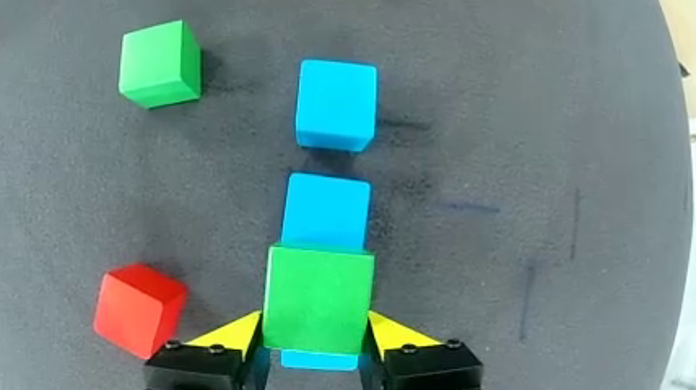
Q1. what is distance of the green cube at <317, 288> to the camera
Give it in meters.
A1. 0.083 meters

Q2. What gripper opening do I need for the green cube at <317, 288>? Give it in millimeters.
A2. 26 millimeters

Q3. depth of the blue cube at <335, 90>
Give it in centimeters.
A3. 12.4 centimeters

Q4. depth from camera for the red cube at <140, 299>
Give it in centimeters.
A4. 11.6 centimeters

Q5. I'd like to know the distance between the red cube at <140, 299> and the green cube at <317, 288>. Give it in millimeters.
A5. 81 millimeters

